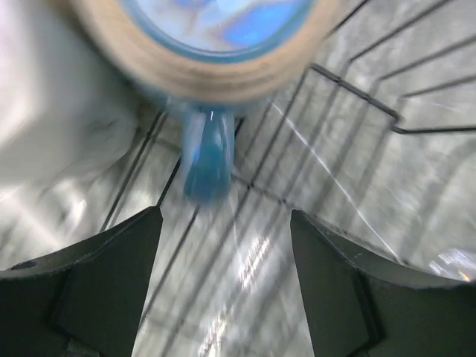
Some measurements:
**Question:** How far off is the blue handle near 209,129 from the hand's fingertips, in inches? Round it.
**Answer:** 2 inches

